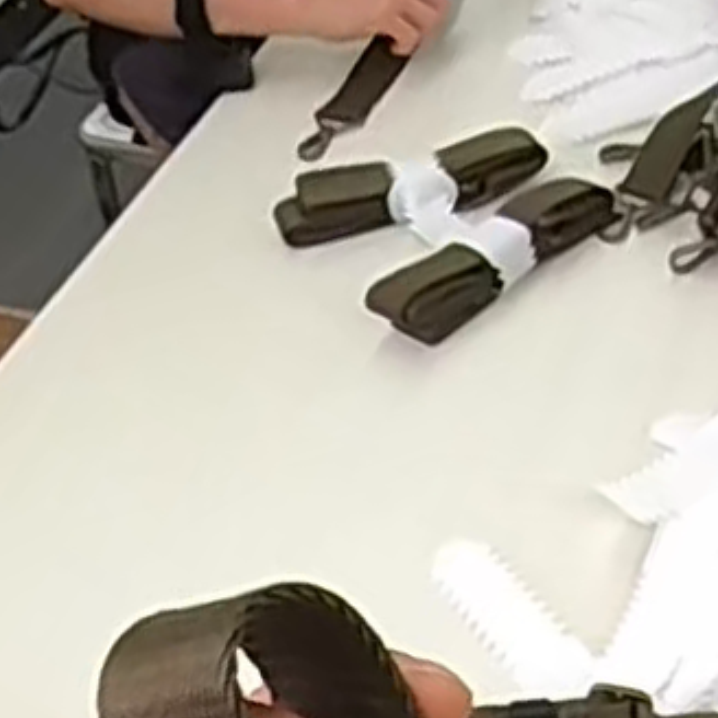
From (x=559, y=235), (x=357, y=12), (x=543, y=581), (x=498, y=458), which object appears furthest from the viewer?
(x=357, y=12)

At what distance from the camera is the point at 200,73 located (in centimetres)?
122.7

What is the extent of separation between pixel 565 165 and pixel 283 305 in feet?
0.80

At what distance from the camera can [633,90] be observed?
1114 millimetres

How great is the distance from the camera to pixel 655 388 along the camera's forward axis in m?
0.86

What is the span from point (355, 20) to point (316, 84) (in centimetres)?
6.0

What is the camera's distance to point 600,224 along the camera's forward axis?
39.23 inches

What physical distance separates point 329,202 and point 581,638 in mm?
422

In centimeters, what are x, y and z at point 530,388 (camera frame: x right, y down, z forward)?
(10.8, 1.8, 88.2)

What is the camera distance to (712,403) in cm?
83.9

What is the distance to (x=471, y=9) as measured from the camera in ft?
4.17

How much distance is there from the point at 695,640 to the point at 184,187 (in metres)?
0.58

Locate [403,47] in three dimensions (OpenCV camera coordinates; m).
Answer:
(0.038, -0.254, 1.188)

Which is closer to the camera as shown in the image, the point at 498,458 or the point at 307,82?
the point at 498,458

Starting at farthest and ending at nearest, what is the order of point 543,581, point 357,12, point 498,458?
point 357,12 > point 498,458 > point 543,581

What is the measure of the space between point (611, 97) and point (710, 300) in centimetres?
25.6

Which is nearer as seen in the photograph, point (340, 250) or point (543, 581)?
point (543, 581)

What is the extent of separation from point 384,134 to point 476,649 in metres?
0.53

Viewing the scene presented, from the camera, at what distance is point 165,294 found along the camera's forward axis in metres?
0.98

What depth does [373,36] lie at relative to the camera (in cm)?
120.5

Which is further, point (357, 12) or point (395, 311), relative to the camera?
point (357, 12)

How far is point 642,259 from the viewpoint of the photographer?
0.96m

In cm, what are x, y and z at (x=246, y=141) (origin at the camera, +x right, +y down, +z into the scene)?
(-8.8, -17.1, 115.1)
